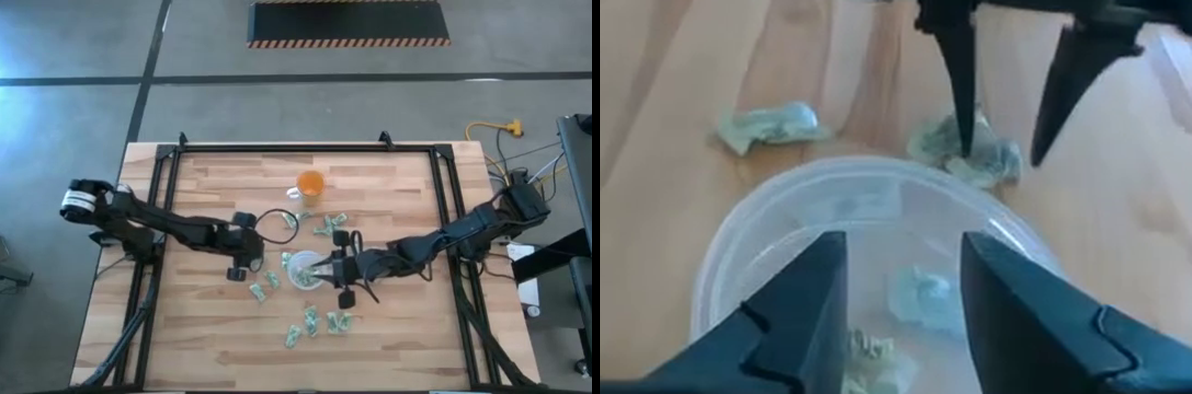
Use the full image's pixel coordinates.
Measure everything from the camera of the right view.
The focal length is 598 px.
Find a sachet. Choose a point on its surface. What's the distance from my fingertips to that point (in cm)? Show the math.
Where the fingertips would meet: at (917, 264), depth ≈ 10.9 cm
Sachet: at (919, 290), depth ≈ 25.3 cm
Ahead = object depth - fingertip depth = 25.3 - 10.9 = 14.4 cm
Right of the fingertips ≈ 1.5 cm
Down from the fingertips ≈ 3.6 cm
Straight-line distance = sqrt(ahead^2 + right^2 + down^2) = sqrt(14.4^2 + 1.5^2 + 3.6^2) = 14.9 cm
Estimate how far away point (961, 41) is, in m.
0.28
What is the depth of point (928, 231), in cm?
20.1
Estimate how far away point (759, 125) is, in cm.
29.7
